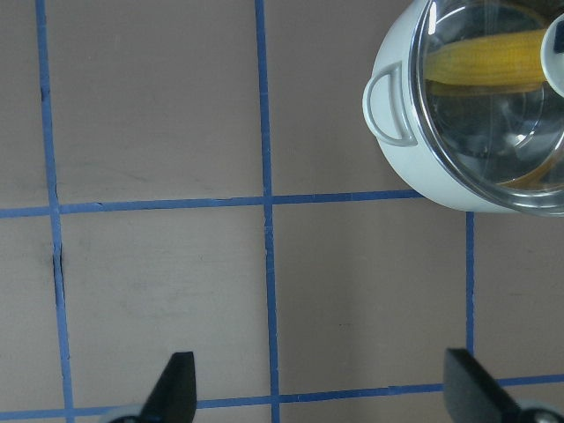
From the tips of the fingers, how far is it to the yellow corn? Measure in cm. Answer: 35.5
